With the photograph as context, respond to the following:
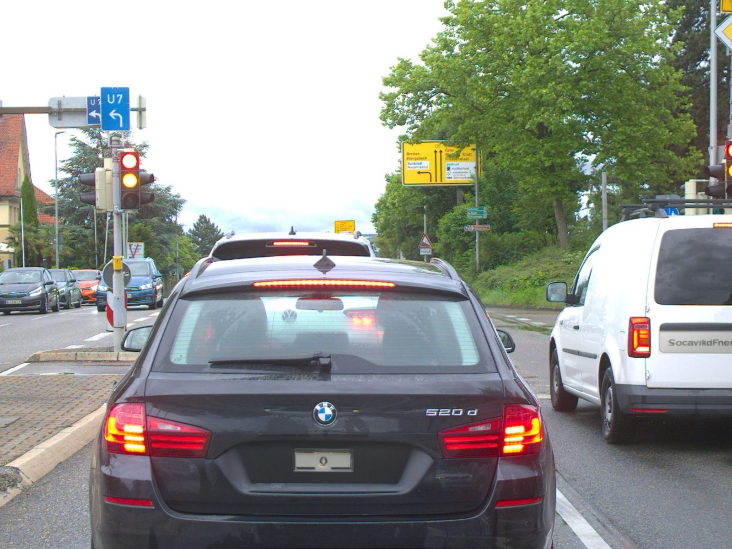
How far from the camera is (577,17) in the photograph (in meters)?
55.7

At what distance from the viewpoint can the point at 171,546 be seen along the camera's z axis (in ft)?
17.7

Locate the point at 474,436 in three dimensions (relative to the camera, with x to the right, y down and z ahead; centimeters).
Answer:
(37, 55, 539)

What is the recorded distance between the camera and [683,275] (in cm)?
1176

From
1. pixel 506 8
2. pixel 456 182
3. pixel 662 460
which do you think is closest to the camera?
pixel 662 460

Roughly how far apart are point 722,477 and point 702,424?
1725mm

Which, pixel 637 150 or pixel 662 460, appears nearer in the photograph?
pixel 662 460

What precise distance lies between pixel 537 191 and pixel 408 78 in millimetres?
6676

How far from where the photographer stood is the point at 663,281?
11735mm

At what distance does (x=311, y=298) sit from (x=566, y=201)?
5531 centimetres

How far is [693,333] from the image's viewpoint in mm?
11672

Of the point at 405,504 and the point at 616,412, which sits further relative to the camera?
the point at 616,412

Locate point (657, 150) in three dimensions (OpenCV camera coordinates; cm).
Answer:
(1006, -423, 5415)

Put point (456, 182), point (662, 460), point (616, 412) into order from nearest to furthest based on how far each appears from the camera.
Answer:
point (662, 460) → point (616, 412) → point (456, 182)

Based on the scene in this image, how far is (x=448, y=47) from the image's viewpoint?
5539 cm

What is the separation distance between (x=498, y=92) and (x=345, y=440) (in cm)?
5443

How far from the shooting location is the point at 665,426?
11999mm

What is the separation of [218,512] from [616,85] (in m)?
48.9

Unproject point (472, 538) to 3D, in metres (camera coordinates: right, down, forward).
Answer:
(0.37, 0.90, 5.41)

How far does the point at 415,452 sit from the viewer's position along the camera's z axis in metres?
5.45

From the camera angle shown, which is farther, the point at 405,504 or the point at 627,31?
the point at 627,31

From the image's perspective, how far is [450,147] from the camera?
7036cm

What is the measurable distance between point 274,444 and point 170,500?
17.1 inches
